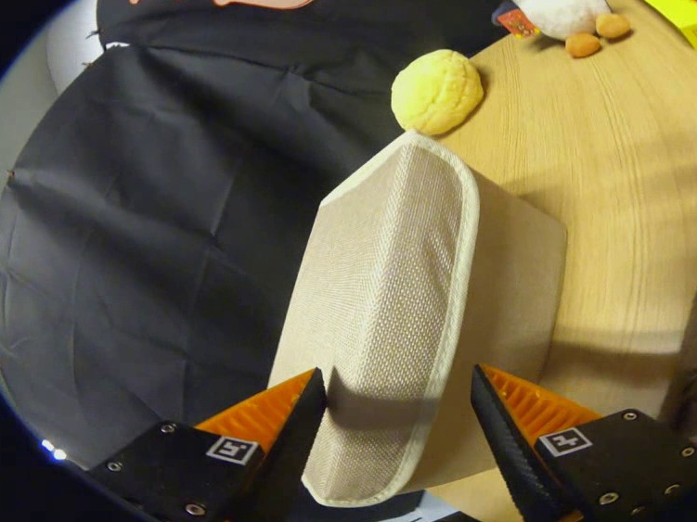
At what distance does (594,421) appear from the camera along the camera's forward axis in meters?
0.061

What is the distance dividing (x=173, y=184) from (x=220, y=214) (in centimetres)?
18.4

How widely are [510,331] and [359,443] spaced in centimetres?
13.4

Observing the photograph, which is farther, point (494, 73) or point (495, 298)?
point (494, 73)

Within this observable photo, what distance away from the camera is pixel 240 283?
0.771 meters

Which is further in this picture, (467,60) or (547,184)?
(467,60)

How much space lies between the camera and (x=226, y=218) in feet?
2.545

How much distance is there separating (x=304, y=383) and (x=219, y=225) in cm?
73.5

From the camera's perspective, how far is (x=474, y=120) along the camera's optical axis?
1.334ft

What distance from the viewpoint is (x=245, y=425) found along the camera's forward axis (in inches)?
3.75

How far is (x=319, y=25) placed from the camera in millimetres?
608

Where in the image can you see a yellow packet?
[689,12]

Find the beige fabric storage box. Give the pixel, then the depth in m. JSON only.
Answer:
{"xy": [396, 292], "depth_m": 0.140}

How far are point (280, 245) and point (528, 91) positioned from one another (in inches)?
27.67

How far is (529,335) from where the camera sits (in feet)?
0.652

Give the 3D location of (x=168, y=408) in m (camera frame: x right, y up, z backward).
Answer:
(-0.525, -0.470, -0.642)

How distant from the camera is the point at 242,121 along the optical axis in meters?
0.814

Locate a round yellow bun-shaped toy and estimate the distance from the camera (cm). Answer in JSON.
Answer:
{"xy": [436, 92], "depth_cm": 38.9}

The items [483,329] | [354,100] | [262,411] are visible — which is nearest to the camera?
[262,411]

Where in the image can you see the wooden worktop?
(656, 153)

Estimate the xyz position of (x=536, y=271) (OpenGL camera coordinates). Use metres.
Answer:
(0.145, -0.011, -0.204)
